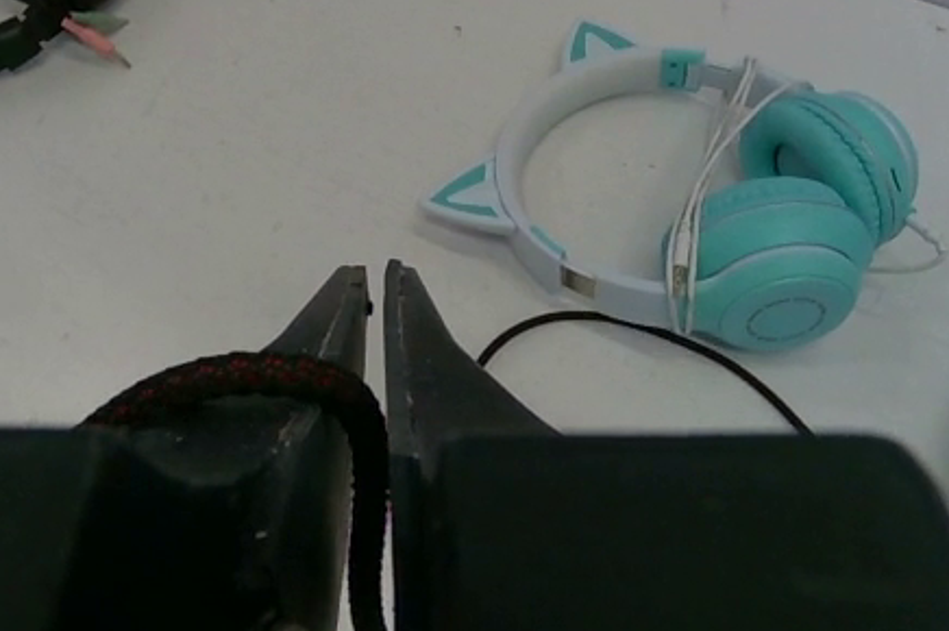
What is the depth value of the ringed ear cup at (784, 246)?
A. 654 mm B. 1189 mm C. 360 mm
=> C
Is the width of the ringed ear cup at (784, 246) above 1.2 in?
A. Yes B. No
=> A
